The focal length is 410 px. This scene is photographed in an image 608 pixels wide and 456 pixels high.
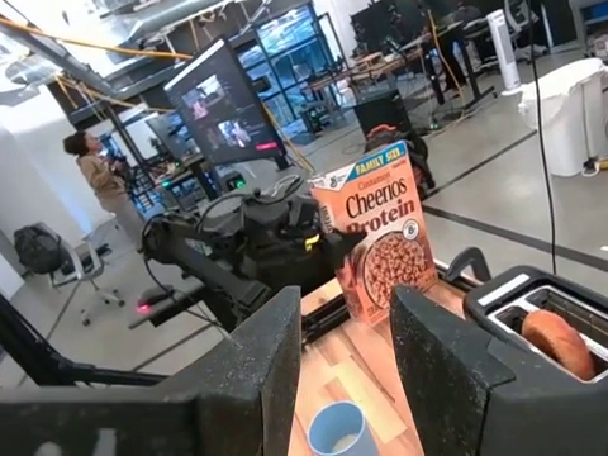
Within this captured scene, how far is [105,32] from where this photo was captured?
4.759 m

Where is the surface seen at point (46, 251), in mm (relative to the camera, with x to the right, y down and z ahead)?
(-2250, 205, 3586)

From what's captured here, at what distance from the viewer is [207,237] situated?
0.751 m

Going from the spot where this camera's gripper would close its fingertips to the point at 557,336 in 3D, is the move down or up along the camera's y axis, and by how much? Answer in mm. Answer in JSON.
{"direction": "down", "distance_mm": 93}

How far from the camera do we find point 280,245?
27.17 inches

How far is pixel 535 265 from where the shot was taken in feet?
6.652

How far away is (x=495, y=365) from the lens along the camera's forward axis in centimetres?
6.2

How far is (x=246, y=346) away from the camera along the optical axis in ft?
0.235

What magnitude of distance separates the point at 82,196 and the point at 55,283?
1678mm

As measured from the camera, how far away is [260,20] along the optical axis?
521.7 centimetres

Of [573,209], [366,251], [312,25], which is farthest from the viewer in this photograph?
[312,25]

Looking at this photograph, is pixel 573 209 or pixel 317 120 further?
pixel 317 120

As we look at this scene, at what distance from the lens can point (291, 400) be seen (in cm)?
9.2

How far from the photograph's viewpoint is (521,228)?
2.350 metres

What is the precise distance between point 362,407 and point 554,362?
0.335 metres

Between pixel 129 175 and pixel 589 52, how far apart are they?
5.162 meters

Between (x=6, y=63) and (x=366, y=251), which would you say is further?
(x=6, y=63)

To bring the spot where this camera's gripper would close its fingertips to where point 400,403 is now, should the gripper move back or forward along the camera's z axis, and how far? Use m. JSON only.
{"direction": "forward", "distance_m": 0.522}

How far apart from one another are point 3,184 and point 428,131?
4.979 m

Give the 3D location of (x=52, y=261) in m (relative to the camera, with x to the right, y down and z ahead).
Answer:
(-2.215, 0.297, 3.617)

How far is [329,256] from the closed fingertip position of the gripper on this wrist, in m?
0.573

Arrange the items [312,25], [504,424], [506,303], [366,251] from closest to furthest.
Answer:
[504,424]
[506,303]
[366,251]
[312,25]

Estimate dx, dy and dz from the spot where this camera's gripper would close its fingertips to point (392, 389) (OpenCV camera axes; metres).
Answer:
(0.131, 0.244, 0.552)

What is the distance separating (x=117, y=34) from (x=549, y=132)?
4673 millimetres

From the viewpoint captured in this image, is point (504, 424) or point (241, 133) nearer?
point (504, 424)

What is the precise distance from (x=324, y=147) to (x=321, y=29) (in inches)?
64.81

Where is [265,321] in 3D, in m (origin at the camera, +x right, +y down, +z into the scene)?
(-0.008, 0.019, 0.084)
